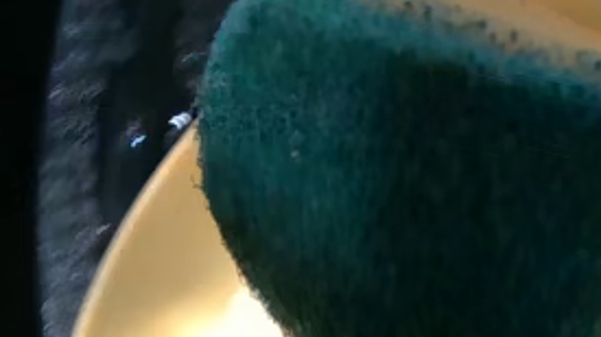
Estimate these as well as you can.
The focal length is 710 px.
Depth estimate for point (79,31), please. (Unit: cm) roughly 11.9 cm
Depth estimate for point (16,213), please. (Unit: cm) roughly 12.3 cm
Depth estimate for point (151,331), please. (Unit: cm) roughly 11.7 cm
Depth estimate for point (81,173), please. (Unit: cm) roughly 12.2 cm
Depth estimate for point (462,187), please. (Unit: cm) roughly 6.6 cm
